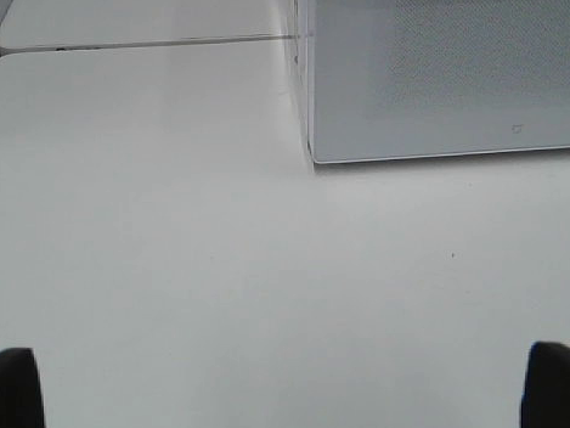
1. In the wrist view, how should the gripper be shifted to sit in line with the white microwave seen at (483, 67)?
right: 155 millimeters, then up: 28 millimeters
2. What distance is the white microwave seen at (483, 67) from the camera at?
457 millimeters
